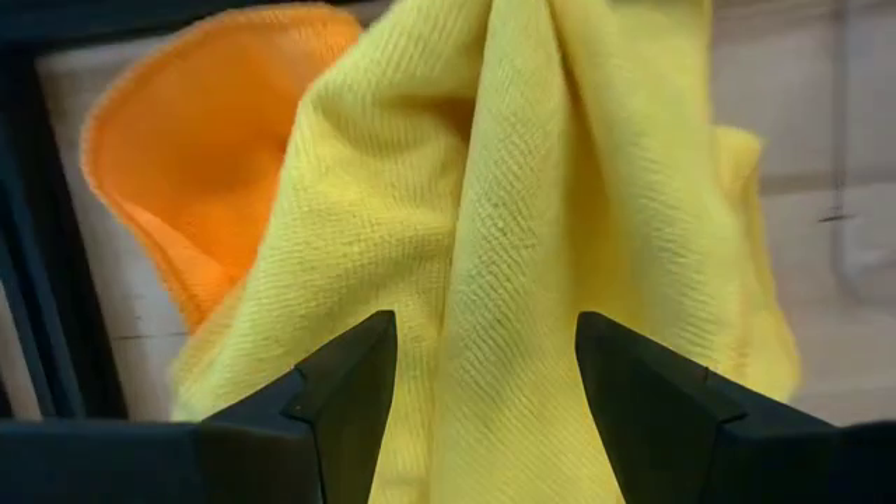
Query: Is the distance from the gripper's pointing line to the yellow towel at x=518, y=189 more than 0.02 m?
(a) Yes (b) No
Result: a
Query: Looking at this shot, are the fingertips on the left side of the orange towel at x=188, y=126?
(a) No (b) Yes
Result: a
